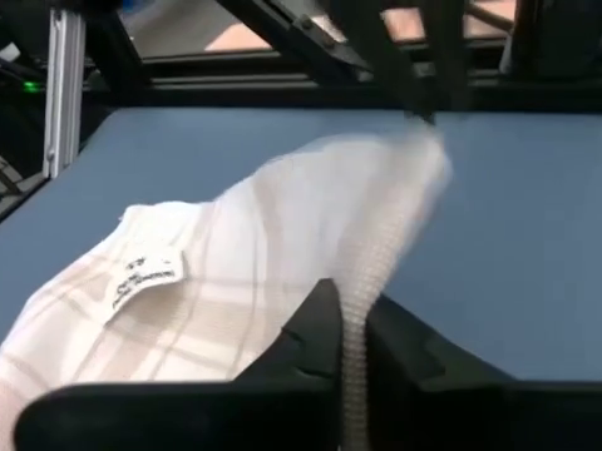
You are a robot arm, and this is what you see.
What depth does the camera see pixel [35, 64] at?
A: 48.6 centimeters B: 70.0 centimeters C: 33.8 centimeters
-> A
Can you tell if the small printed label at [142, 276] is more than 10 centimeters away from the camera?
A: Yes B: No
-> A
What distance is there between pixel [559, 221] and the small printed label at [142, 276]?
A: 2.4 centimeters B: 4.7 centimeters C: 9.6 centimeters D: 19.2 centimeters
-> D
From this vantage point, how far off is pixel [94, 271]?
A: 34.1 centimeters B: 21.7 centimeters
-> B
